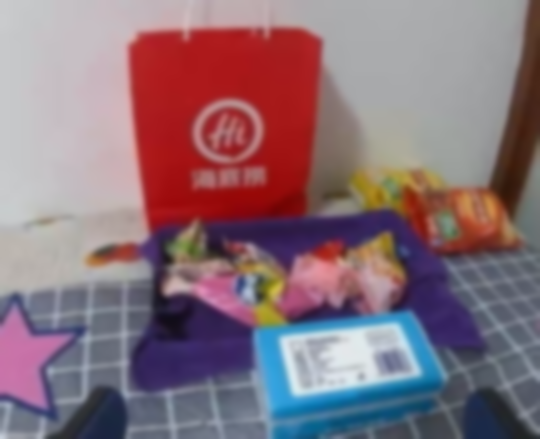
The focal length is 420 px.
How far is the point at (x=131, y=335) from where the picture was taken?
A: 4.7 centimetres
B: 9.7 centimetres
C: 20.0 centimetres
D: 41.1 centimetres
D
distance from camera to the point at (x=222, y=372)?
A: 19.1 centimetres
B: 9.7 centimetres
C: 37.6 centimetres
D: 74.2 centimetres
C
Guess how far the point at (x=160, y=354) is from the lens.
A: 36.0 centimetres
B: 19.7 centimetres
A
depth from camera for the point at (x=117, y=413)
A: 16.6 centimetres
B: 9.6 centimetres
B
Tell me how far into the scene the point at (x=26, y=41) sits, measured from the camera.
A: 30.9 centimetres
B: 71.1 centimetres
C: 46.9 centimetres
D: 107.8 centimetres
C
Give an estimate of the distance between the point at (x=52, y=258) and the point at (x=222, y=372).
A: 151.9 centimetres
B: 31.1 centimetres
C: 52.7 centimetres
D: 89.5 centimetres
B
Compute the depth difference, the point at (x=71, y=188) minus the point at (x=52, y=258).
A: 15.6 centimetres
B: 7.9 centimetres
B
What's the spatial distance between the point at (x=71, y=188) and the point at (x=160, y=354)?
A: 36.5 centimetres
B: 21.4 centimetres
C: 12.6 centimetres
A
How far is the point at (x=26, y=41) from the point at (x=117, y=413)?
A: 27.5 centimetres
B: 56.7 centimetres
B
